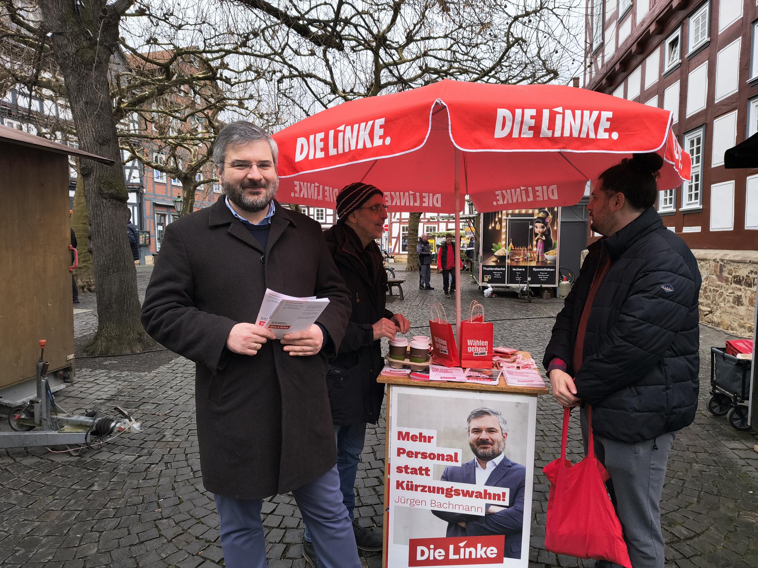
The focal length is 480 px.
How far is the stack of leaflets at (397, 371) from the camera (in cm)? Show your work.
Endpoints: (382, 369), (409, 373)
Physical size ≈ 14.2 cm
Size in pixels = sqrt((409 - 382)^2 + (373 - 369)^2) = 27 px
Depth = focal length * physical size / size in pixels = 480 * 14.2 / 27 = 252.4 cm
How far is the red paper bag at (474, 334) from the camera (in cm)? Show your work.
Endpoints: (475, 300), (475, 368)
Physical size ≈ 35.3 cm
Size in pixels = 368 - 300 = 68 px
Depth = focal length * physical size / size in pixels = 480 * 35.3 / 68 = 249.2 cm
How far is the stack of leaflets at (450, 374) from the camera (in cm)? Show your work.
Endpoints: (428, 373), (465, 375)
Physical size ≈ 18.3 cm
Size in pixels = sqrt((465 - 428)^2 + (375 - 373)^2) = 37 px
Depth = focal length * physical size / size in pixels = 480 * 18.3 / 37 = 237.4 cm
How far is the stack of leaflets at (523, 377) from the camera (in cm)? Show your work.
Endpoints: (503, 376), (542, 379)
Physical size ≈ 19.4 cm
Size in pixels = sqrt((542 - 503)^2 + (379 - 376)^2) = 39 px
Depth = focal length * physical size / size in pixels = 480 * 19.4 / 39 = 238.8 cm
